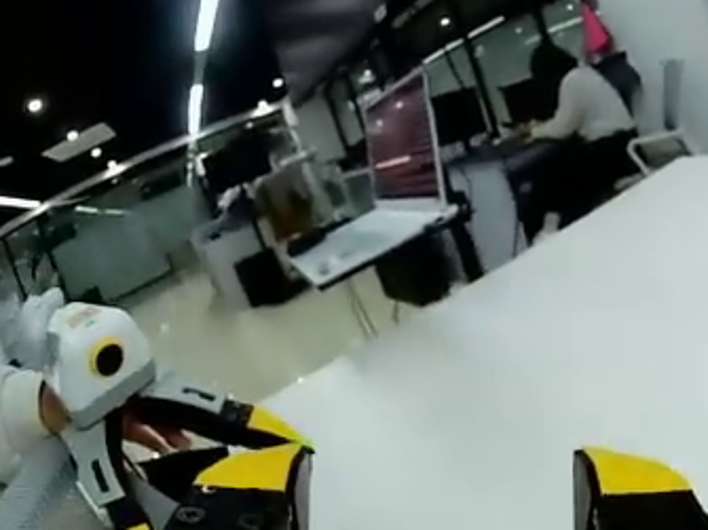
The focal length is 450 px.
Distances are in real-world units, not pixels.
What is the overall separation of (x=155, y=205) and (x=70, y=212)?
3.671 feet

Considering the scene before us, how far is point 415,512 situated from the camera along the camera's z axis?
0.308 metres

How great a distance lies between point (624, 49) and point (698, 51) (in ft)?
1.553

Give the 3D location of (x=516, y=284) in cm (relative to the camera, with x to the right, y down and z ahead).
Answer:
(23.8, 3.0, 62.7)

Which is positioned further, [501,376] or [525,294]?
[525,294]

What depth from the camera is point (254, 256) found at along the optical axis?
3.738 meters

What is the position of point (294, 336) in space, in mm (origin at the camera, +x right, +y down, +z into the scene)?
(-382, 454, 2797)

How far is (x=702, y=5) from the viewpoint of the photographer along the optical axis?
4.550 feet

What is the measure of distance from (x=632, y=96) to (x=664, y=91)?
0.236 meters

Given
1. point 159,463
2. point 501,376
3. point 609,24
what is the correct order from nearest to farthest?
1. point 501,376
2. point 159,463
3. point 609,24

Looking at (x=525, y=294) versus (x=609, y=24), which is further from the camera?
(x=609, y=24)

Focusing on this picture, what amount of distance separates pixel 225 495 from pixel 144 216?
18.053 ft

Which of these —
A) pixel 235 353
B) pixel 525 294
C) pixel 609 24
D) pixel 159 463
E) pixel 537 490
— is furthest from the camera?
pixel 235 353

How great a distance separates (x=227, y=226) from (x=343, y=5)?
352.7cm

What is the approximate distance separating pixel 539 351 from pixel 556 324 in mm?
59

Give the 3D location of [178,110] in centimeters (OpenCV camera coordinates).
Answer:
(-210.5, -171.1, 470.1)

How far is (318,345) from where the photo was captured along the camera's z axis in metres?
2.542

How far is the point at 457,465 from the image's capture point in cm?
34.0

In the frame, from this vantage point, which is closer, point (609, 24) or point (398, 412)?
point (398, 412)

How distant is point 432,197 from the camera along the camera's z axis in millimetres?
732

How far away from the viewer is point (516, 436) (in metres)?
0.342

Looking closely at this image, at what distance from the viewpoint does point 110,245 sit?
479.4cm

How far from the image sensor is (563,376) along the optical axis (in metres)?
0.387
